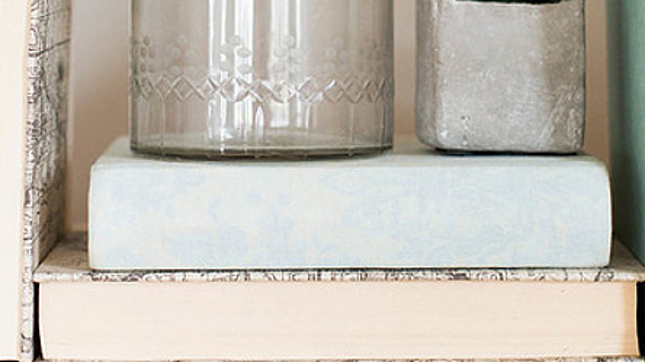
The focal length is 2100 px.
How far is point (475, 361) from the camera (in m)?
0.755
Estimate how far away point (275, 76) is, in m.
0.810
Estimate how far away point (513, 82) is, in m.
0.797
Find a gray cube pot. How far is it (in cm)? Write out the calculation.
Location: (500, 76)
Endpoints: (417, 61), (584, 89)
Size in pixels = sqrt((584 - 417)^2 + (89 - 61)^2) = 169 px
Real size: about 6.4 cm
Distance from the camera = focal length * real size / size in pixels = 2100 * 6.4 / 169 = 79.5 cm
